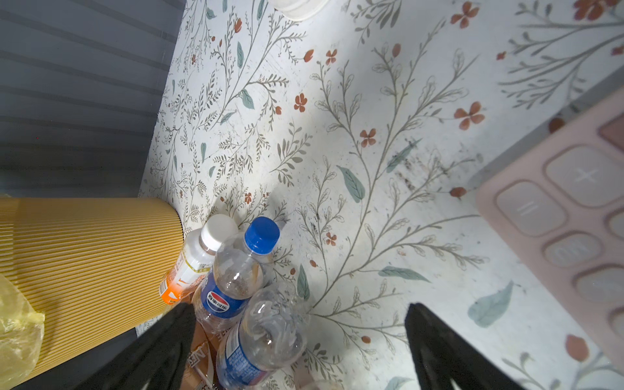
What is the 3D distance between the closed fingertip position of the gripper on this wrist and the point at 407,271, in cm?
9.8

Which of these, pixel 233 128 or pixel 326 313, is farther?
pixel 233 128

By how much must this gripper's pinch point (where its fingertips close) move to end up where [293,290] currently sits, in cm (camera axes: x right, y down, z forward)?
(-0.7, 4.9, 13.7)

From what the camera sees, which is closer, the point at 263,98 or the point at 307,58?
the point at 307,58

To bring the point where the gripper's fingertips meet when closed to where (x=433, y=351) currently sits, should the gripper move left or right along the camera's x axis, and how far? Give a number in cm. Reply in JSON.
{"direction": "right", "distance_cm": 4.8}

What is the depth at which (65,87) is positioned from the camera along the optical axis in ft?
1.29

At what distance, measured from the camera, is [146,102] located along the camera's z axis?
0.48 metres

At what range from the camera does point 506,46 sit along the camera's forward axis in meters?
0.12

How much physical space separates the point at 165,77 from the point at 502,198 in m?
0.58

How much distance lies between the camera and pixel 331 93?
0.19 meters

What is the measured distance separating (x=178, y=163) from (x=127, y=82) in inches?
7.57

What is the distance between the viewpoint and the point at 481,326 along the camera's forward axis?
0.13 meters

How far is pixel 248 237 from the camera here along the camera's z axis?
0.665ft

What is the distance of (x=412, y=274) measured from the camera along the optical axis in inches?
6.02

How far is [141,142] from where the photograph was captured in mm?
548

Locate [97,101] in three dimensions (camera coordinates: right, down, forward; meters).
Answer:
(-0.405, -0.165, 0.434)

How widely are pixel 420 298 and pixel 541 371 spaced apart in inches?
2.34

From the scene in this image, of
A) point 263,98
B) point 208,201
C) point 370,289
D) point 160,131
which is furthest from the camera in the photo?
point 160,131

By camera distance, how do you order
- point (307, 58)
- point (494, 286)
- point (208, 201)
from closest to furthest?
point (494, 286) → point (307, 58) → point (208, 201)

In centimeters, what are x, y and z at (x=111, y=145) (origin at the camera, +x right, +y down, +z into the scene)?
(-44.5, -9.8, 51.3)

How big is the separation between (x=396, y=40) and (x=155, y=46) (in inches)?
18.37

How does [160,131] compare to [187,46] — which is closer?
[187,46]

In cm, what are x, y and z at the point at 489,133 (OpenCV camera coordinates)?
(10.6, -3.0, 12.3)

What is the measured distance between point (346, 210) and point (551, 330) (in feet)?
0.41

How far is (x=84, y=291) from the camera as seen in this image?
0.31 meters

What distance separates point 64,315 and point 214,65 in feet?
1.26

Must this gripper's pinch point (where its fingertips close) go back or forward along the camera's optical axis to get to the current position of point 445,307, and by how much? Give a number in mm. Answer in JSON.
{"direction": "forward", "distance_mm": 46}
